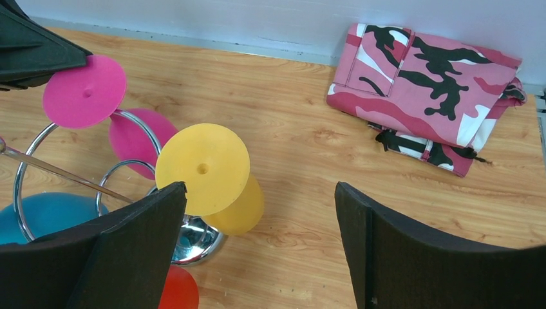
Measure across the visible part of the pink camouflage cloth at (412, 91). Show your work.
Actual size ≈ 25.7 cm
Edge pixels: (338, 66), (496, 119)
Size in pixels = √((496 - 338)² + (119 - 66)²) = 167 px
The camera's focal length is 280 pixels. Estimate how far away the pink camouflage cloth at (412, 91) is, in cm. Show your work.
Distance = focal length · actual size / size in pixels = 280 · 25.7 / 167 = 43.1 cm
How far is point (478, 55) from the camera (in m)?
0.441
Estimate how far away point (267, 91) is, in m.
0.526
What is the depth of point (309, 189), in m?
0.453
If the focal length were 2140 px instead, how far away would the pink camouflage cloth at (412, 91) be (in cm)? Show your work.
Distance = focal length · actual size / size in pixels = 2140 · 25.7 / 167 = 329.3 cm
